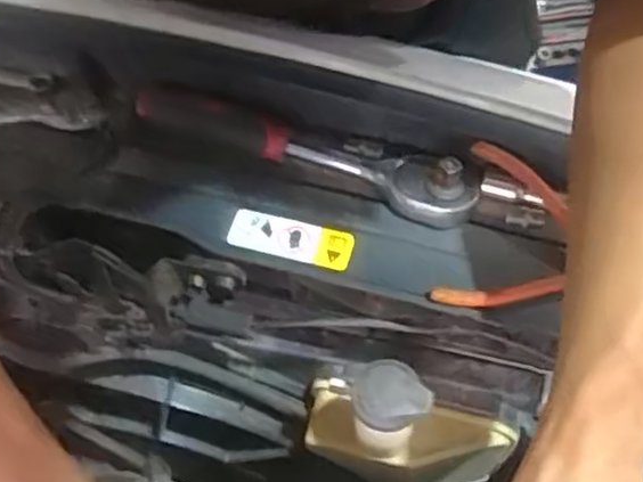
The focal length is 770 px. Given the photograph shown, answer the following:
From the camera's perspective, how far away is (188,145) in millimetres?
524

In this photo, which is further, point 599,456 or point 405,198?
point 405,198

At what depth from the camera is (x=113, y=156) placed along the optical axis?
510 mm

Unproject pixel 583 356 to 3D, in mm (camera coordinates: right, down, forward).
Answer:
(123, 54, 346)

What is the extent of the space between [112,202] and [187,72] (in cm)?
10.3

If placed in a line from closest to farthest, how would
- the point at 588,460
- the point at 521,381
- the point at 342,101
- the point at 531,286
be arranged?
the point at 588,460 → the point at 531,286 → the point at 342,101 → the point at 521,381

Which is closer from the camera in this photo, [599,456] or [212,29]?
[599,456]

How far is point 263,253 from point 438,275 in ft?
0.368

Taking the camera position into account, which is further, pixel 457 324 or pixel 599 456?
pixel 457 324

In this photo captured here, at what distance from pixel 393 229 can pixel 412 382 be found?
0.330ft

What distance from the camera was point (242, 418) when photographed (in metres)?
0.589

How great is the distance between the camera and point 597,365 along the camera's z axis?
1.118ft

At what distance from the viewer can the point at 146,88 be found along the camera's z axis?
20.82 inches

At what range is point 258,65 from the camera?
529 mm

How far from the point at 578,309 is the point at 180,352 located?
0.999ft

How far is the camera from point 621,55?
0.349m

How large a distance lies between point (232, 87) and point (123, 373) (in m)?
0.223

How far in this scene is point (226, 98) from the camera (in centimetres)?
52.9

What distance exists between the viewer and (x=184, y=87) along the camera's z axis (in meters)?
0.532

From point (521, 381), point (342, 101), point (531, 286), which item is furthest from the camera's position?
point (521, 381)

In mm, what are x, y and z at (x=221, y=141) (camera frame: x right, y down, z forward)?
(-65, -65, 524)

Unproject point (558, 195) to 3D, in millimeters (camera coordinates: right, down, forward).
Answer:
(147, -29, 468)

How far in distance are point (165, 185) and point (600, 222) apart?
0.935 ft
